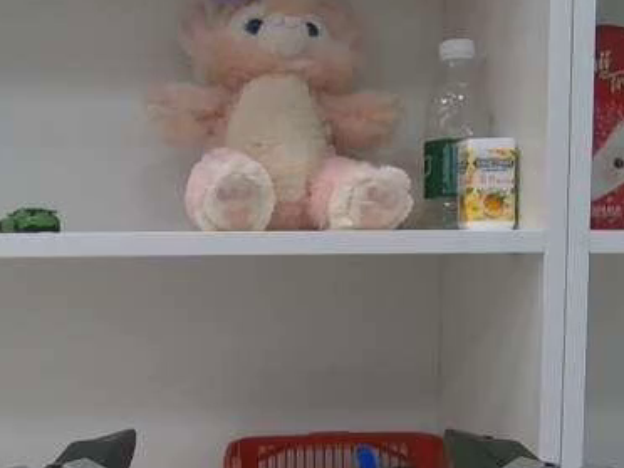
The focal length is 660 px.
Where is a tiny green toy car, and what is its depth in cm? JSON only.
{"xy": [47, 218], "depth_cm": 59.3}
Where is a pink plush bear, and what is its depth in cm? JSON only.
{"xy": [272, 113], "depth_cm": 62.5}
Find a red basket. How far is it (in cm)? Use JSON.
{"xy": [267, 467], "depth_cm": 75.6}
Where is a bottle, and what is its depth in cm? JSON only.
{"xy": [458, 114], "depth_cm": 61.4}
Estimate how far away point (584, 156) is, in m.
0.528
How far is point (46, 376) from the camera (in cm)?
74.9
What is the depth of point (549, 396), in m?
0.540
